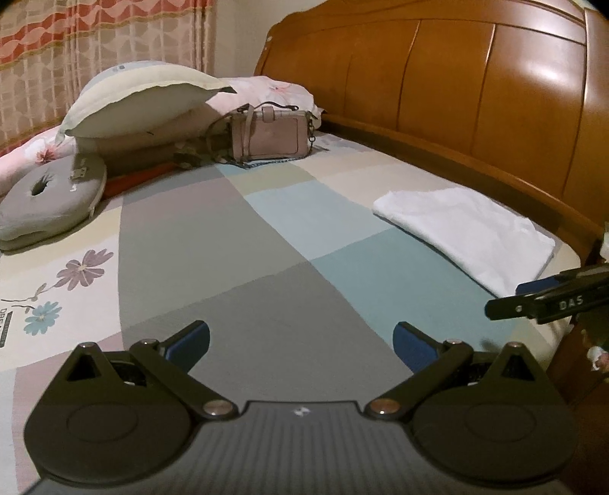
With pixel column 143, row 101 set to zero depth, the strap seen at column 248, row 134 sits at 7.3 inches.
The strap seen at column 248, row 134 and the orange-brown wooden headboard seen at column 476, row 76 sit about 24.2 inches from each other.
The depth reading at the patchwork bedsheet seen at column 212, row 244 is 15.6 inches.
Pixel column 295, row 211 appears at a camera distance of 18.8 inches.
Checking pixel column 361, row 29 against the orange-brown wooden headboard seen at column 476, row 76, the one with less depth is the orange-brown wooden headboard seen at column 476, row 76.
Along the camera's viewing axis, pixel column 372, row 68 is 30.4 inches out.
